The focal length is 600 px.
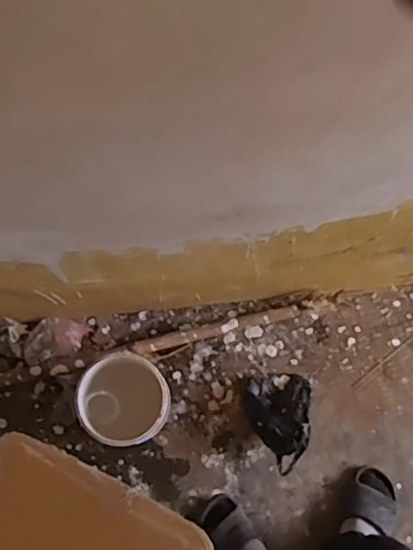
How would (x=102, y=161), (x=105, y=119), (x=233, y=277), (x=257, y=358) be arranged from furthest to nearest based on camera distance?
(x=257, y=358), (x=233, y=277), (x=102, y=161), (x=105, y=119)

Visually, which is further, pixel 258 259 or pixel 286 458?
pixel 286 458

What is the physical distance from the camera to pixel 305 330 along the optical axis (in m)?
1.36

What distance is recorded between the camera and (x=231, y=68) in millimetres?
513

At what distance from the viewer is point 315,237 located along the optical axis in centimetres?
101.2

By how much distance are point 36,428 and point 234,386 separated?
45.0cm

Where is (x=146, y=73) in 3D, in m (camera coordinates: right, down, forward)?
(-0.050, -0.166, 0.518)

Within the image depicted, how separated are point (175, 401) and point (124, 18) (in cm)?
98.7

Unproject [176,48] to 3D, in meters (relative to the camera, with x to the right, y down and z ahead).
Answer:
(-0.024, -0.176, 0.491)

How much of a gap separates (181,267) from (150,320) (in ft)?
1.03

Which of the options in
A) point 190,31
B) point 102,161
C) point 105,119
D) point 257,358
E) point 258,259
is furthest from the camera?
point 257,358

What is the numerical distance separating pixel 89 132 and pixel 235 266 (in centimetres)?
55.1

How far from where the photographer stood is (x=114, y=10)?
0.45 metres

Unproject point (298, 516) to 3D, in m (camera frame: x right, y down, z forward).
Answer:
(0.197, 0.516, 1.259)

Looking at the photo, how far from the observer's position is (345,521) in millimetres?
1198

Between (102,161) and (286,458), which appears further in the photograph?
(286,458)

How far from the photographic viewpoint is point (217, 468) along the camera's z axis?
50.79 inches

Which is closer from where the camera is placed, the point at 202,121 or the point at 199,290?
the point at 202,121

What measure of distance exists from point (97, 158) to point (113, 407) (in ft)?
2.26

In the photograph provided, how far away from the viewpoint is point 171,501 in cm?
126.7

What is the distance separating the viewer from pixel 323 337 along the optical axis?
136.9 cm

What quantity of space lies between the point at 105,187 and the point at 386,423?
2.925ft

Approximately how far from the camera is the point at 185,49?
1.615 ft
